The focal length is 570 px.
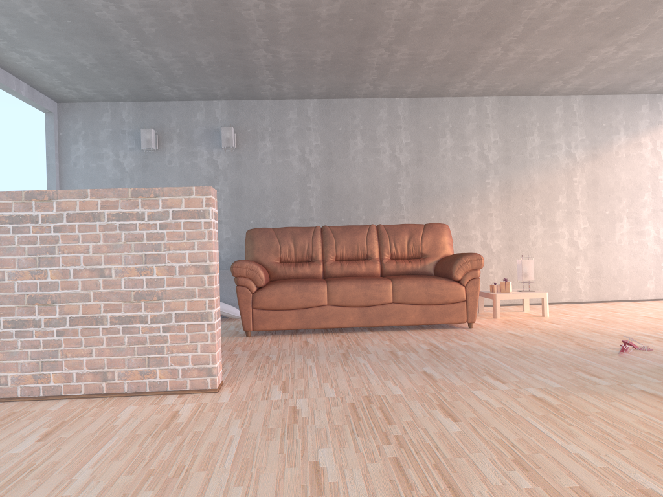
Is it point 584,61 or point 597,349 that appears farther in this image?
point 584,61

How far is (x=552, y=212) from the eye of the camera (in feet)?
22.3

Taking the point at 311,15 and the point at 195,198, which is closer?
the point at 195,198

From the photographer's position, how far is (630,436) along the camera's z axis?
6.84 feet

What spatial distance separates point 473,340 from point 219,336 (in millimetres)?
2104

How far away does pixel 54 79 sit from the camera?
5.64 meters

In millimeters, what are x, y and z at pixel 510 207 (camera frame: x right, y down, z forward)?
(2109, -484, 6764)

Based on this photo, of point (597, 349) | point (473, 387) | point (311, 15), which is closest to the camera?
point (473, 387)

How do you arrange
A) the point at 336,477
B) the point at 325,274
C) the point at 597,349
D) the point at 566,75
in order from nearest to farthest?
the point at 336,477
the point at 597,349
the point at 325,274
the point at 566,75

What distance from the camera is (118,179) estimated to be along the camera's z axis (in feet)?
21.3

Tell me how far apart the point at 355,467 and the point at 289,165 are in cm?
507

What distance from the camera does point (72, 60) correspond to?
5.10 metres

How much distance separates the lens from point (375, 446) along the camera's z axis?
2.06 m

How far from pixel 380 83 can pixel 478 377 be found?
152 inches

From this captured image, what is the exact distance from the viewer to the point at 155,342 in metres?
2.92

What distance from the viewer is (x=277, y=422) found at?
2.38 m

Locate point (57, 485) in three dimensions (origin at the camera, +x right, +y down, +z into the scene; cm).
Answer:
(-85, 74, 179)

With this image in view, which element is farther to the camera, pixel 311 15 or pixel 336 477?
pixel 311 15

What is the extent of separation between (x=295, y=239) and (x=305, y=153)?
1441 millimetres

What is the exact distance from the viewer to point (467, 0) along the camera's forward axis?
4103mm

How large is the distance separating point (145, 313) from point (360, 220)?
13.1 ft

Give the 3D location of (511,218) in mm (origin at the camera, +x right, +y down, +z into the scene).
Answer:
(2116, -355, 6762)

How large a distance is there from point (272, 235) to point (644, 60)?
4005 millimetres
